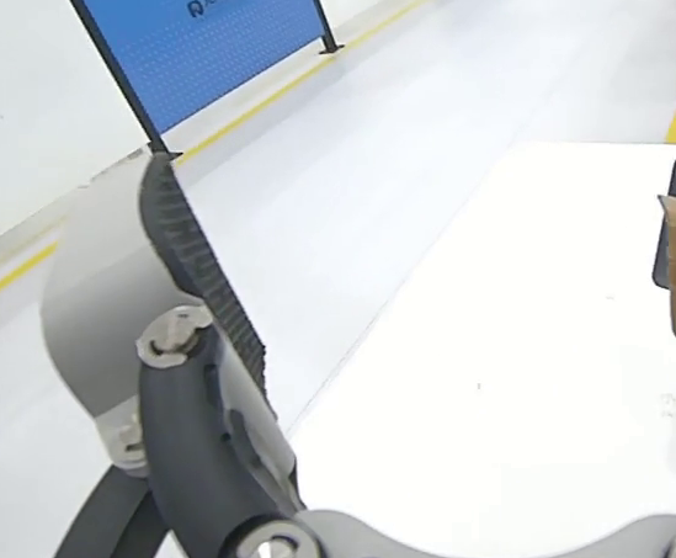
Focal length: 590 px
(1) What's the camera depth reading for pixel [413, 237]?
Solution: about 77.2 inches
(2) Tell me the distance between the camera and pixel [24, 226].
Solution: about 114.2 inches
(3) I'm trying to figure out if pixel [520, 217] or pixel [117, 20] is closer to the camera. Which?
Solution: pixel [520, 217]
(4) i need the depth for pixel [638, 471]
Solution: about 16.8 inches
(5) How much distance separates the camera from pixel [539, 208]?
Solution: about 27.7 inches
(6) Looking at this photo, what's the depth of pixel [421, 493]?
Solution: about 19.4 inches
(7) Say how far pixel [24, 226] is from pixel [413, 237].
Solution: about 72.6 inches
